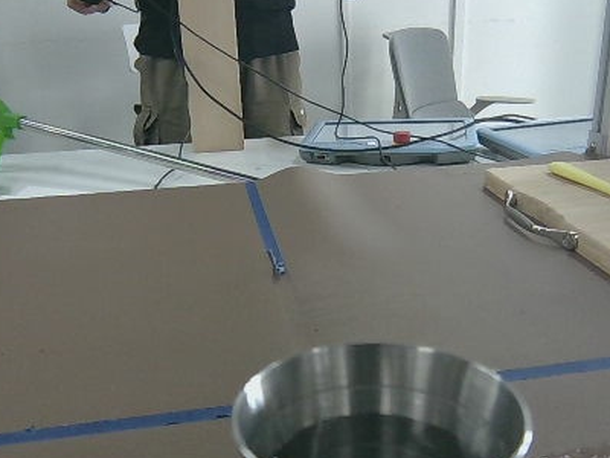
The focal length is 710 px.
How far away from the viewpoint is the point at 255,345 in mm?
397

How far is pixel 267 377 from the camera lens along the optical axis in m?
0.195

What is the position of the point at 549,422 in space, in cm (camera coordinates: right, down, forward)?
(11.1, 8.8, 31.7)

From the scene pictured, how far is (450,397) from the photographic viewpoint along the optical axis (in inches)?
7.86

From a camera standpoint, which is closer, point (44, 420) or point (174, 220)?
point (44, 420)

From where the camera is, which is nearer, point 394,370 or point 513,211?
point 394,370

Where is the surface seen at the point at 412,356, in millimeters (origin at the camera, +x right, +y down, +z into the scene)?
(32, 37, 206)

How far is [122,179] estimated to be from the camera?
1.154m

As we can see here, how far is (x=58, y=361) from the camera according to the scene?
15.32 inches

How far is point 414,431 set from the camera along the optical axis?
20.1 cm

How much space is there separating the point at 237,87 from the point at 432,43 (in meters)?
1.243

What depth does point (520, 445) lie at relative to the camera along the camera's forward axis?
170 millimetres

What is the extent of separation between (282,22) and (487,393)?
1587mm

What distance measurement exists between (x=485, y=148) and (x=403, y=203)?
24.69 inches

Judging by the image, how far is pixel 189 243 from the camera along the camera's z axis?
55.5cm

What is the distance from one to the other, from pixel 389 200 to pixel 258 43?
112.6cm

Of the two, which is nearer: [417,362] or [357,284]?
[417,362]

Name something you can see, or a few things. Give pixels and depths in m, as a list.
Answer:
- wine (380,457): 0.199 m
